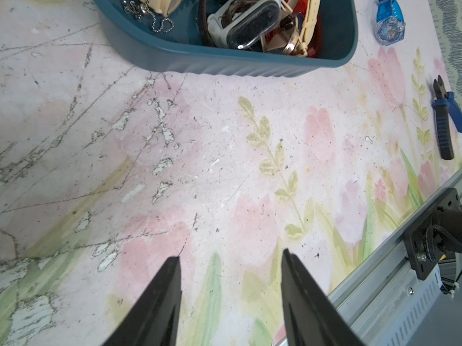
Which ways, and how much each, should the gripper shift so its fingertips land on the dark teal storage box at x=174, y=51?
Along the gripper's own axes, the dark teal storage box at x=174, y=51 is offset from the fingertips by 3.5 cm to the left, 7.1 cm up and 8.4 cm forward.
